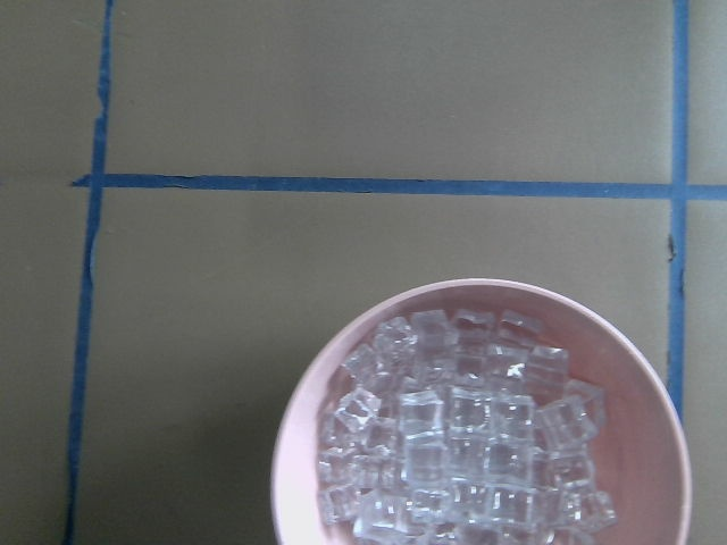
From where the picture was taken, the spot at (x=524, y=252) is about 14.1 inches away.
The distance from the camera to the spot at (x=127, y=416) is 14.6 inches.
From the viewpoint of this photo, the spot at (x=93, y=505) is 14.5 inches away.
